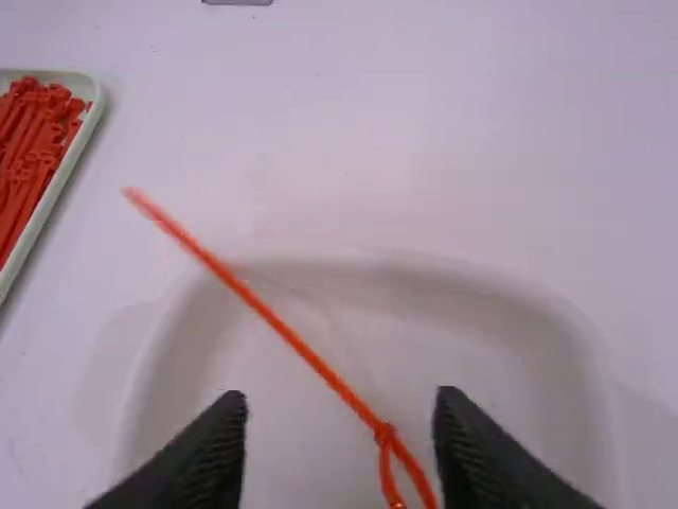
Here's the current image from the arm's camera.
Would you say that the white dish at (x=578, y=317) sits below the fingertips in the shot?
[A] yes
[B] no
[B] no
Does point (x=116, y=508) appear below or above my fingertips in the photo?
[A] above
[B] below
[B] below
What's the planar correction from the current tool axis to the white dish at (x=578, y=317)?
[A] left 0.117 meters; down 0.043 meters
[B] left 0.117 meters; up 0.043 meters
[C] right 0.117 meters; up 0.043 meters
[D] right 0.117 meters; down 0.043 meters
[D] right 0.117 meters; down 0.043 meters
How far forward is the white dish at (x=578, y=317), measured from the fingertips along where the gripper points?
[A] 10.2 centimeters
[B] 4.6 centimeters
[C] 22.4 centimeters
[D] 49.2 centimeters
[A] 10.2 centimeters
